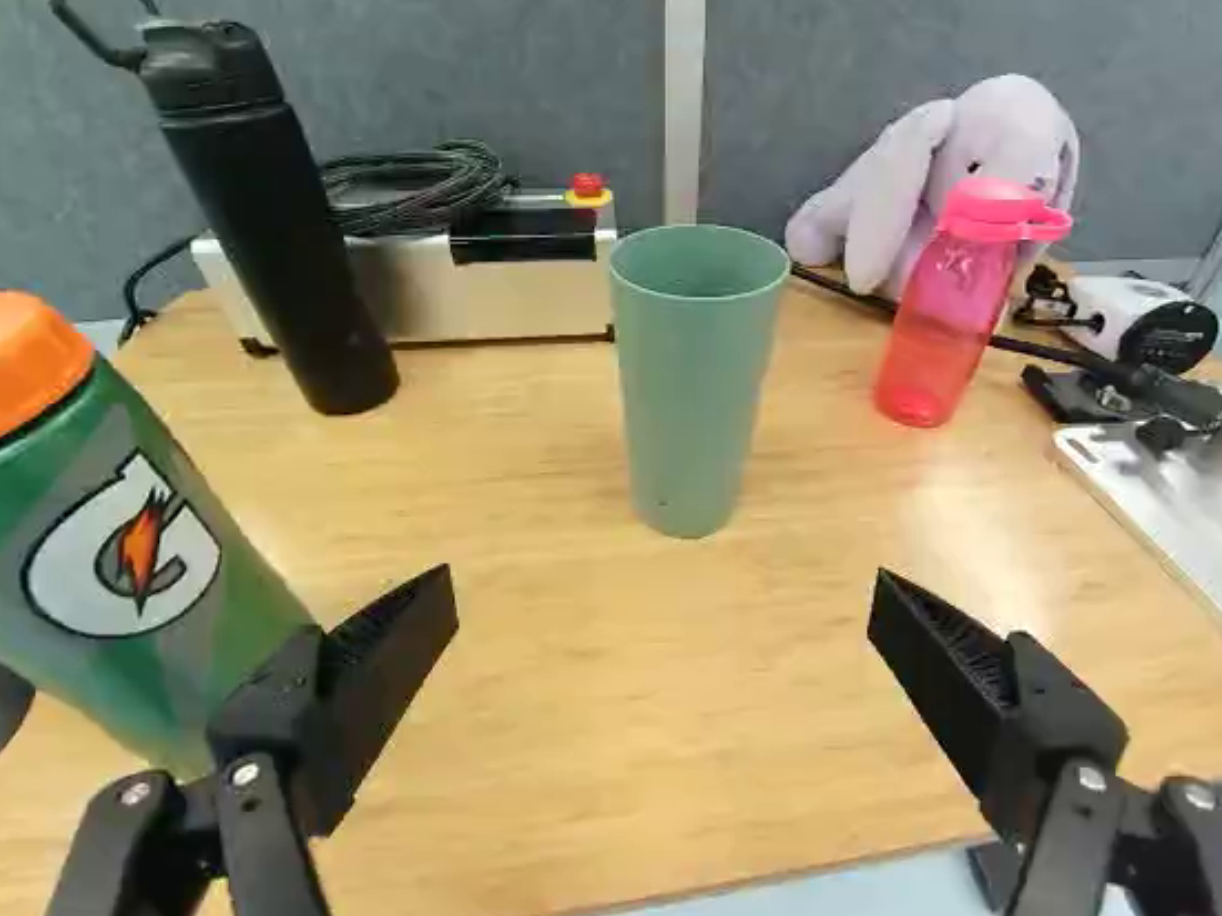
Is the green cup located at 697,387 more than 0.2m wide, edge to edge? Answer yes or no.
No.
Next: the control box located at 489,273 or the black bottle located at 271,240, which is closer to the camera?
The black bottle.
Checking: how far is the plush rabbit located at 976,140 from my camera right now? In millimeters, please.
Approx. 431mm.
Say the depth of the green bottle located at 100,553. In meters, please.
Approx. 0.148m.
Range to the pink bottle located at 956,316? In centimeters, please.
Approx. 36.7cm.
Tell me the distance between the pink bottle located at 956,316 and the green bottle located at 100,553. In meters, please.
Approx. 0.445m.
